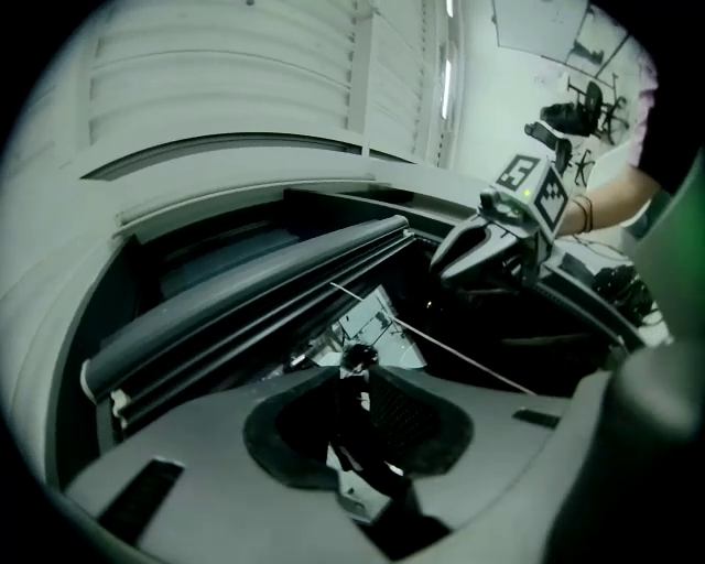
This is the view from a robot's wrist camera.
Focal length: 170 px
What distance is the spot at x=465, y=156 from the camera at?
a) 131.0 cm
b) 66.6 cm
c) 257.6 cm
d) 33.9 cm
c
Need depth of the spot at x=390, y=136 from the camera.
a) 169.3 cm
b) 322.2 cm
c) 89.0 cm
a
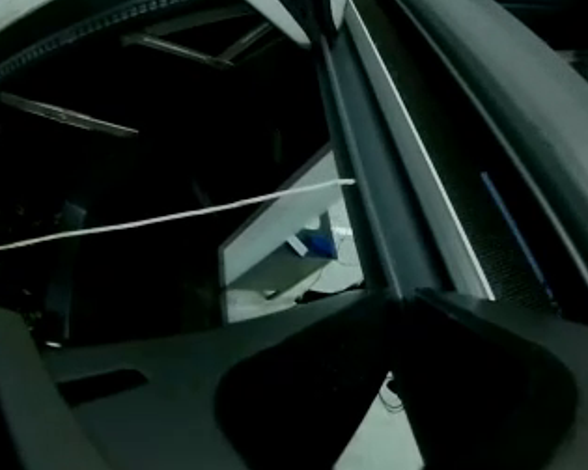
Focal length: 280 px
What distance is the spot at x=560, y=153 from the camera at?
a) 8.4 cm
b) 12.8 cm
a
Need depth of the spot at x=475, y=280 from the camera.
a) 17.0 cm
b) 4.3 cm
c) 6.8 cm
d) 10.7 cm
d
